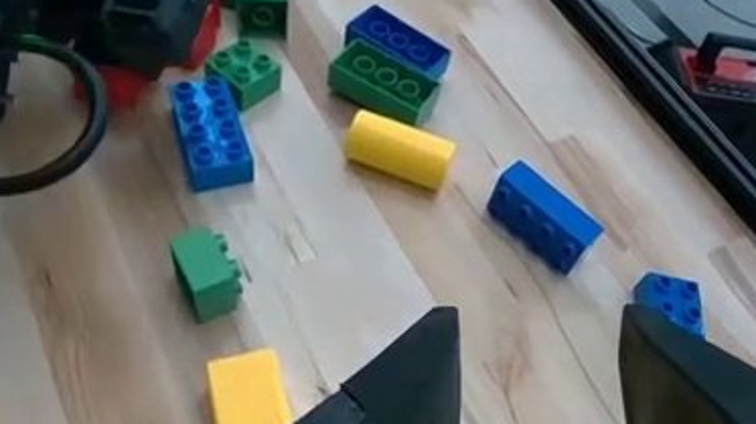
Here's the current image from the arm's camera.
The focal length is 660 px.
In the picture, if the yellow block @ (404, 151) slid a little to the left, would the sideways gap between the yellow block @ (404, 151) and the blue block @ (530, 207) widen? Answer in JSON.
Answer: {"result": "yes"}
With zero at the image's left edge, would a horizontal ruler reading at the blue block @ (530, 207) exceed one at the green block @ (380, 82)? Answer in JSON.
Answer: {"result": "yes"}
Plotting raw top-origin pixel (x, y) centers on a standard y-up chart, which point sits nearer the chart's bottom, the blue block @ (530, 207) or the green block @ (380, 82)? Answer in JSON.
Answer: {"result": "the green block"}
